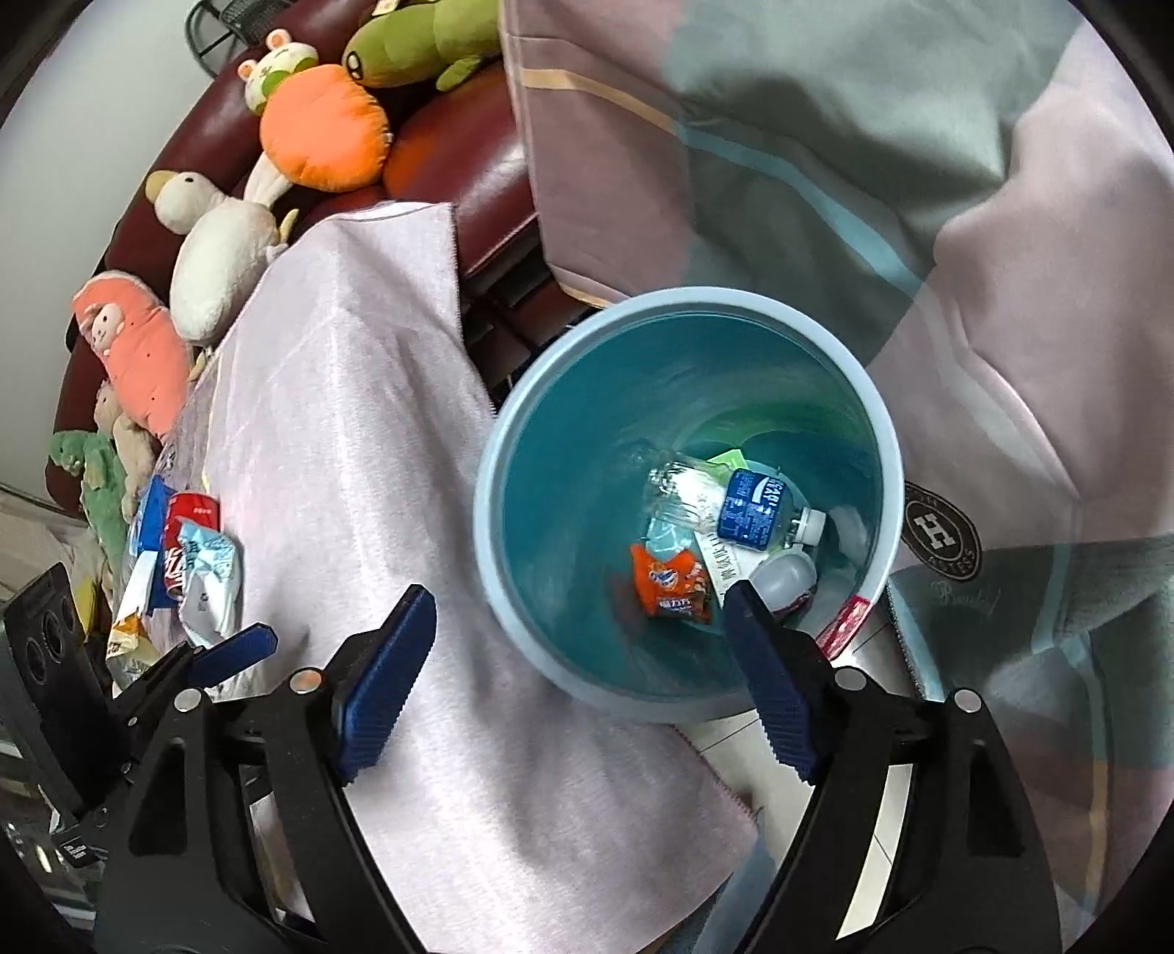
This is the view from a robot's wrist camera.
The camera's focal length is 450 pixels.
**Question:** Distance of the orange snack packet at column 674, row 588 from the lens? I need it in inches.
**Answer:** ~15.6 in

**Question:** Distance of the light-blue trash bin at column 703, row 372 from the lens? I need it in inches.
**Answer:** ~11.4 in

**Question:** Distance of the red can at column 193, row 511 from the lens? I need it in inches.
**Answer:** ~11.5 in

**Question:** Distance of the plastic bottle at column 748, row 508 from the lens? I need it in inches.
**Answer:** ~13.4 in

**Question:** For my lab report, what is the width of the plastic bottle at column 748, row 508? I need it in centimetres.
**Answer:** ~5.8 cm

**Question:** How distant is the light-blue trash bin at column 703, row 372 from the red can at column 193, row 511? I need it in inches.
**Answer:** ~17.3 in

